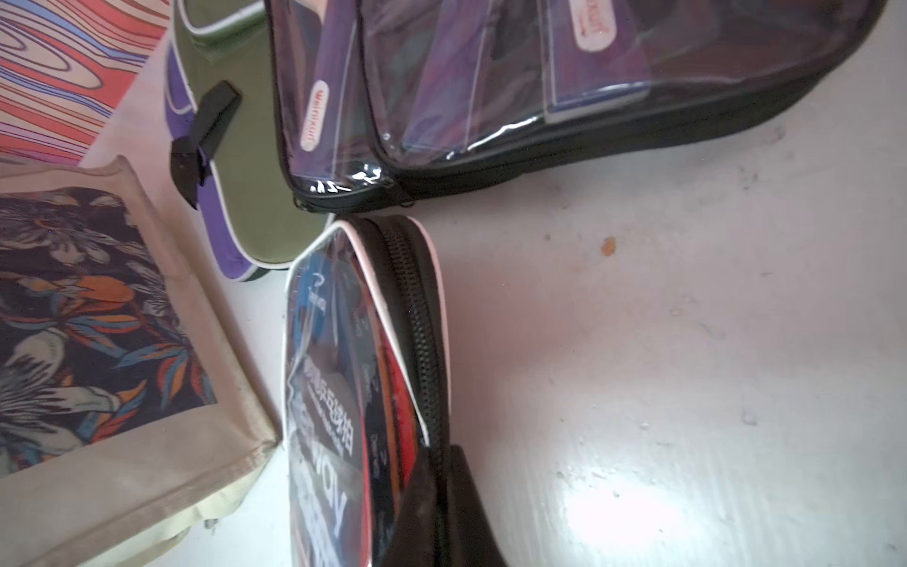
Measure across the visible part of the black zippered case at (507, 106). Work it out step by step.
Actual size ≈ 22.3 cm
Endpoints: (275, 106), (789, 106)
Size in pixels = 789 - 275 = 514 px
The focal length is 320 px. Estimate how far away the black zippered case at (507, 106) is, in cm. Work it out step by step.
Depth = focal length × actual size / size in pixels = 320 × 22.3 / 514 = 13.9 cm
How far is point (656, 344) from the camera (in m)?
0.13
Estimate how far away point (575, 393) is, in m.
0.15
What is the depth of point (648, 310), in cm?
13.4
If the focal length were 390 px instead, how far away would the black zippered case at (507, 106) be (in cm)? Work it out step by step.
Depth = focal length × actual size / size in pixels = 390 × 22.3 / 514 = 16.9 cm
